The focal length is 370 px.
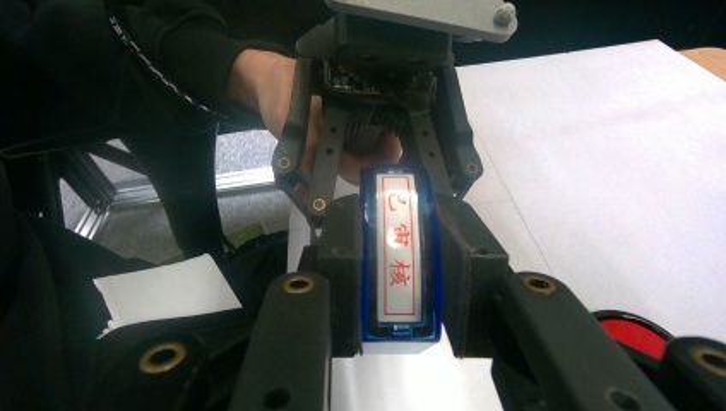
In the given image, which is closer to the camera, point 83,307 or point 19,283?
point 19,283

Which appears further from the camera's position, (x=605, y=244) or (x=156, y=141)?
(x=156, y=141)

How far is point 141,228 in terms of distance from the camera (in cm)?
138.6

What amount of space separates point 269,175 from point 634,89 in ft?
4.274

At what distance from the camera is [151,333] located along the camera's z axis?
25.9 centimetres

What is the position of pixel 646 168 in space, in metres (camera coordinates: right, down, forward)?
(0.260, -0.034, 0.337)

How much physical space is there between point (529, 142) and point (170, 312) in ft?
1.187

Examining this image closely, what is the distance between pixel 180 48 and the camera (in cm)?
26.6

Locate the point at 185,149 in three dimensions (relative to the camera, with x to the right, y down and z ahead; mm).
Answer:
(-193, -62, 406)

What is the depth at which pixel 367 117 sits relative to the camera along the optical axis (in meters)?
0.185

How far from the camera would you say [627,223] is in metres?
0.298

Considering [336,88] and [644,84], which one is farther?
[644,84]

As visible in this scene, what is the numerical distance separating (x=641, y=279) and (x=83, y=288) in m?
0.403

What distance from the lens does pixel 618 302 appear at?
0.832ft

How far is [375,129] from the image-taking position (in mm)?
196

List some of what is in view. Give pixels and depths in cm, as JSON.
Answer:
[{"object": "small blue stamp", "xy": [398, 261], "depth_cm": 8.8}]

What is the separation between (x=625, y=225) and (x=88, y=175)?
5.382 ft

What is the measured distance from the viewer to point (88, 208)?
1.406m
